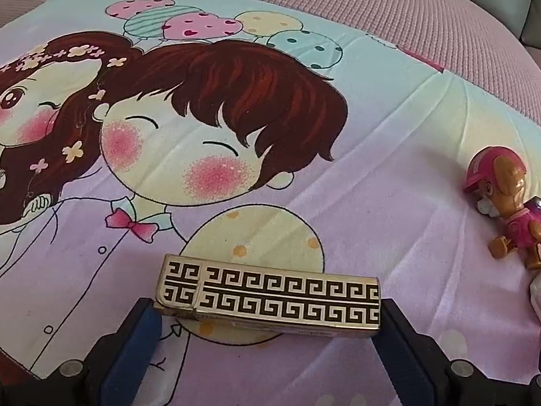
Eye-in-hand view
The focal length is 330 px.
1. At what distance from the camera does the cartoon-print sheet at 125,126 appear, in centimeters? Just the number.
16.1
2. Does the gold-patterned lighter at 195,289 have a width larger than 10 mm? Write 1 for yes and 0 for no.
1
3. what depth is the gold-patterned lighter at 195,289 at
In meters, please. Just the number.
0.107
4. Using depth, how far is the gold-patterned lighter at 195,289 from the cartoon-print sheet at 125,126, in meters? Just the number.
0.105
